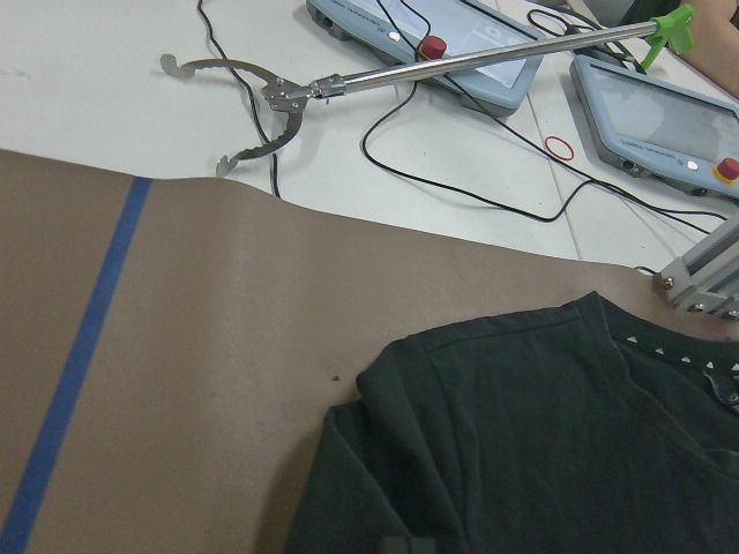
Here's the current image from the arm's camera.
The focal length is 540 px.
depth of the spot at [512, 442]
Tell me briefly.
It's about 0.28 meters away.
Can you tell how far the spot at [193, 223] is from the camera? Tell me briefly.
0.30 meters.
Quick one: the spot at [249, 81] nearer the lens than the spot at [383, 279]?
no
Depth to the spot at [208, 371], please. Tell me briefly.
0.26 meters, roughly.
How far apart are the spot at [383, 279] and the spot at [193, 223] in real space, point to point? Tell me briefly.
My estimate is 0.11 meters.
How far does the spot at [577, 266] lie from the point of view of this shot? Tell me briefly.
The spot at [577, 266] sits about 0.38 meters away.
